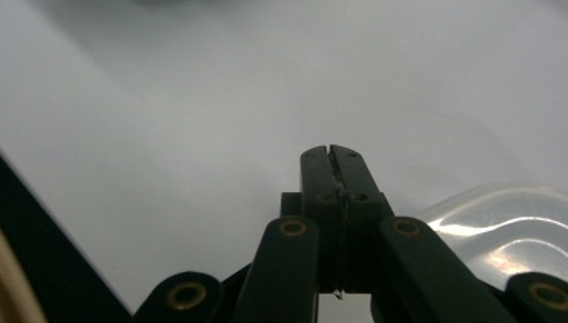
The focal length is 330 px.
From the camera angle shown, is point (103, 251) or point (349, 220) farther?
point (103, 251)

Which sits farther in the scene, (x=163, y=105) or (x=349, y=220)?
(x=163, y=105)

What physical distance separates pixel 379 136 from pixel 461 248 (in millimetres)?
64

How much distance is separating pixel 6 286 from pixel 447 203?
0.213 metres

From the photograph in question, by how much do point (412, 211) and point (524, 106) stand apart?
80 millimetres

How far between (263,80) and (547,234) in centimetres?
15.2

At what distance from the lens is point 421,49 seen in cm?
17.4

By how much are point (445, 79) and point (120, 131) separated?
17.4 centimetres

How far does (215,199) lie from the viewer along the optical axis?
0.170m

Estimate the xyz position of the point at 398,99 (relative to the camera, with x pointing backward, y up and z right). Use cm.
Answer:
(-17.0, 3.2, 5.9)

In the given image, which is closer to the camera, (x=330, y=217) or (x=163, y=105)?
(x=330, y=217)

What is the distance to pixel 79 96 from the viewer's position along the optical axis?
18.7 centimetres

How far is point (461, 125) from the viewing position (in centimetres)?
16.3

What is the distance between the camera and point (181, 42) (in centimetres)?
18.8

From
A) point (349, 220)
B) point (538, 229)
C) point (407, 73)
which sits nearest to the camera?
point (349, 220)

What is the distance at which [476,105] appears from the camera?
16.4 centimetres

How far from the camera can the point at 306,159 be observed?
11.0 cm

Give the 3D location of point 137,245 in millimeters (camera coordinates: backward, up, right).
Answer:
(-168, -41, -72)

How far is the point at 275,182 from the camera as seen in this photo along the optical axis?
16.8 cm

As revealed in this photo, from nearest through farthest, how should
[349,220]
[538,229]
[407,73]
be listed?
[349,220]
[538,229]
[407,73]

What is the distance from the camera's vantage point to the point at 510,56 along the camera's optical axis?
0.168 metres

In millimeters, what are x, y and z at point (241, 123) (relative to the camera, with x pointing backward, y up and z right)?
(-176, 20, -22)

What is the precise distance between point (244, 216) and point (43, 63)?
0.475 feet
